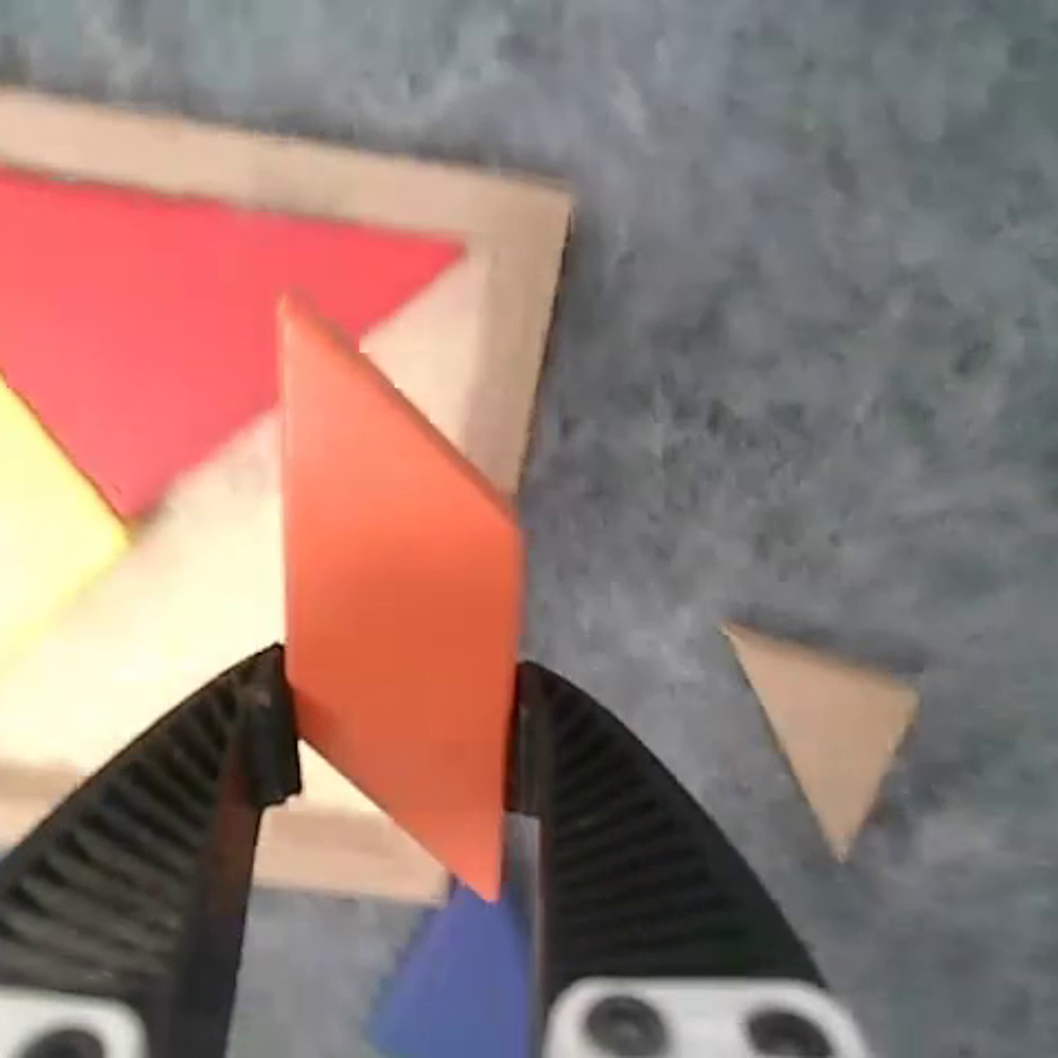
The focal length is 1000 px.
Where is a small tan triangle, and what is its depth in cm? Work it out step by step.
Pixel: (825, 715)
Endpoints: (776, 746), (902, 681)
Size in pixels = √((902 - 776)² + (746 - 681)²) = 142 px
Actual size ≈ 2.3 cm
Distance = focal length · actual size / size in pixels = 1000 · 2.3 / 142 = 16.2 cm
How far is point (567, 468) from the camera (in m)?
0.171
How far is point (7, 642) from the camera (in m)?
0.174
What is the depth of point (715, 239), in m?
0.161
